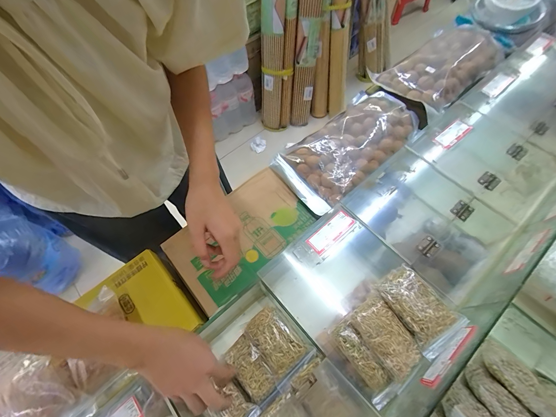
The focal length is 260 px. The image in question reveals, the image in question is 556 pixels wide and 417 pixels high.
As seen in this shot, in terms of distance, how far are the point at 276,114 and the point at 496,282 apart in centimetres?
127.9

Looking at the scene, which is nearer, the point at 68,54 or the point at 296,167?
the point at 68,54

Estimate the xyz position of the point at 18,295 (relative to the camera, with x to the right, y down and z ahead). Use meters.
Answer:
(-0.263, 0.088, 0.263)

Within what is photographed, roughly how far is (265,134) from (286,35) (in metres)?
0.51

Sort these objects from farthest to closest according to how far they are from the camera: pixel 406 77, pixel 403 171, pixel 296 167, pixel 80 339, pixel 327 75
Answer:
pixel 327 75, pixel 406 77, pixel 296 167, pixel 403 171, pixel 80 339

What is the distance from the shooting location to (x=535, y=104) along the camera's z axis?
2.028ft

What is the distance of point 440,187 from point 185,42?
0.53 metres

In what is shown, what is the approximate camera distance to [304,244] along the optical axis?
0.46 meters

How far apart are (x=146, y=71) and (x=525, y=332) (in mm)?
532

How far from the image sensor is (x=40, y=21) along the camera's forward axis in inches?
6.89

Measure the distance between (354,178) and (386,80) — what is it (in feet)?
1.07

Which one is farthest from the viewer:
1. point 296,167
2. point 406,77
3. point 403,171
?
point 406,77

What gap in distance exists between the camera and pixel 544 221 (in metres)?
0.40

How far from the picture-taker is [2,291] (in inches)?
10.08

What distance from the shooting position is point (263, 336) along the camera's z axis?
1.359 ft

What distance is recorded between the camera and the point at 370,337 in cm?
33.9

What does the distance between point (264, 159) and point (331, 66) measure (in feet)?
1.97

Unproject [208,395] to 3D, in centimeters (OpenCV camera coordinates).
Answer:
(-9.2, 24.9, 34.5)

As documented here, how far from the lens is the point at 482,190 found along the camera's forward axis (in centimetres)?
49.9

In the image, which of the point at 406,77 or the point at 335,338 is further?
the point at 406,77

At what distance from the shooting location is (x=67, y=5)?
18.1cm

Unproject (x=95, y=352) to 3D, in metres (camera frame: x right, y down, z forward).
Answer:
(-0.199, 0.156, 0.282)
